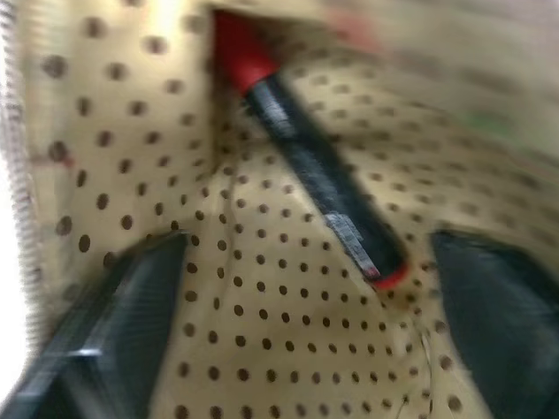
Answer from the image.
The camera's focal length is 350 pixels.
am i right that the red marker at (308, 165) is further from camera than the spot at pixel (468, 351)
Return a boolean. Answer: True
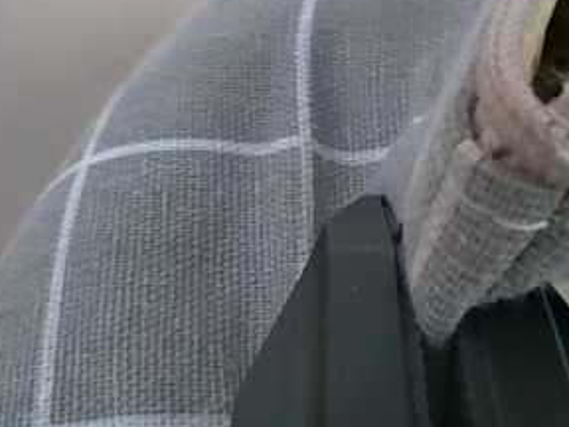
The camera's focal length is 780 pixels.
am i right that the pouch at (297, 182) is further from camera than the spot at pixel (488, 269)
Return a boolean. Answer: True
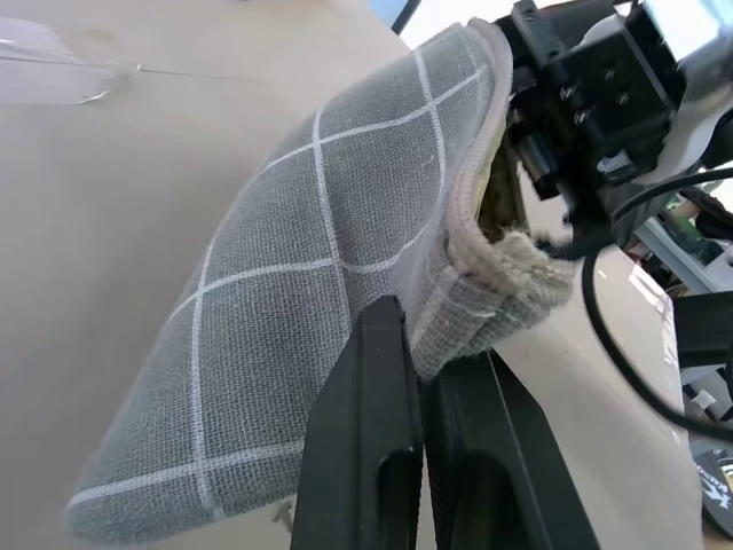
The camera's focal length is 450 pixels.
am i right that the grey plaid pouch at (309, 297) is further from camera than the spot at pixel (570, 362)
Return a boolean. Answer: False
